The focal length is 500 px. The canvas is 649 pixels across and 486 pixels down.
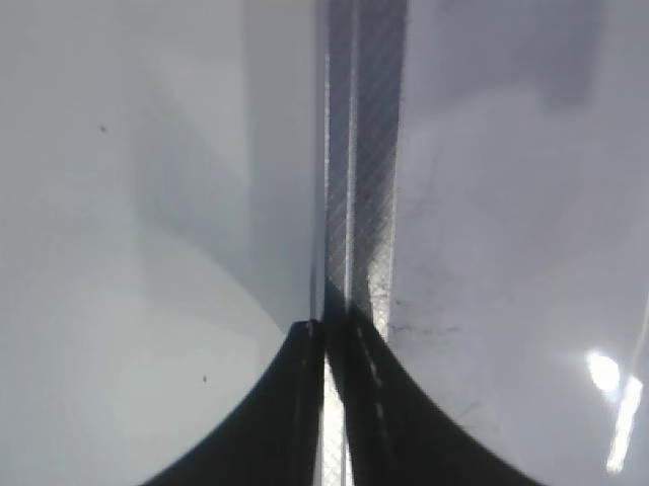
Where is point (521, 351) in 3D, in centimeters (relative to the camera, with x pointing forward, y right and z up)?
(13.1, 5.2, -3.3)

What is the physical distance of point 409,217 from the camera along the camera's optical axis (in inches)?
4.55

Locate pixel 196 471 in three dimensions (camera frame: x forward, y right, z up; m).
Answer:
(0.063, -0.016, -0.031)

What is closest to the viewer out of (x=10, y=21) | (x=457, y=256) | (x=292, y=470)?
(x=292, y=470)

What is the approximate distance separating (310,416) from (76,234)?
0.068 metres

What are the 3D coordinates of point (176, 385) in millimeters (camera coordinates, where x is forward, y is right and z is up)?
(130, -38, -41)

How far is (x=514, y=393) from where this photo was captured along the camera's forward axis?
0.445 feet

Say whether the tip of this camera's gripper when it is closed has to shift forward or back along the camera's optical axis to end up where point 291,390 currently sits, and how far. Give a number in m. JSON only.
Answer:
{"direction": "back", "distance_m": 0.034}

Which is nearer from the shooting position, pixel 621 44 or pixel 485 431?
pixel 621 44

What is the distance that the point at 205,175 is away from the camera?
112mm

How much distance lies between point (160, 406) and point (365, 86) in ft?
0.314

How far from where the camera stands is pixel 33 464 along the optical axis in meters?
0.133

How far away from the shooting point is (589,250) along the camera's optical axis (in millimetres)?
123

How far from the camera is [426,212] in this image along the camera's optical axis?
0.379ft

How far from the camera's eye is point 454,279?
0.122m

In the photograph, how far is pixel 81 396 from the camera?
0.418 feet

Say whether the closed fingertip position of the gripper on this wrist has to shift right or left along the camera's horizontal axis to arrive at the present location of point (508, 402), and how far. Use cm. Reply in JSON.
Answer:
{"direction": "right", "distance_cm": 4.7}

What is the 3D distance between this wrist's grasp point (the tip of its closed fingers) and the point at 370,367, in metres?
0.029

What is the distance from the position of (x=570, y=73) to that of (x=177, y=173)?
3.46 inches

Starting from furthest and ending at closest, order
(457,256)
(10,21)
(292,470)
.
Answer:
(457,256) > (10,21) > (292,470)

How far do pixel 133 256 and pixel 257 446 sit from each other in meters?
0.063

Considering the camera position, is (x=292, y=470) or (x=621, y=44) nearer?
(x=292, y=470)

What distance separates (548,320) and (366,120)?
70 mm

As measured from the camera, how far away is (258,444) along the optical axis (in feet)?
0.229

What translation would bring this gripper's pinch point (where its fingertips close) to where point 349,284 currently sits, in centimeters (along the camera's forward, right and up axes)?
(0.0, 0.3, 2.1)

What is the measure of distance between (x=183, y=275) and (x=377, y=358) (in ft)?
0.169
